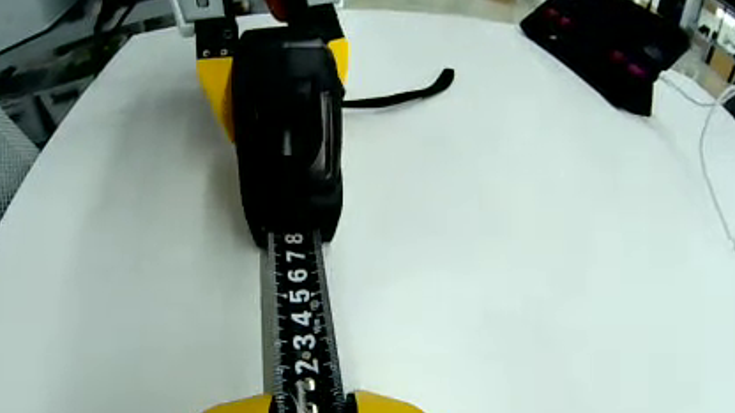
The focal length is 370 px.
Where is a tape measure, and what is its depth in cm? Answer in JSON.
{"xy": [306, 387], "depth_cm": 11.5}
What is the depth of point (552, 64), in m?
0.353
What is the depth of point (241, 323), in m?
0.149
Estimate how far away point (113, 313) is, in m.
0.150
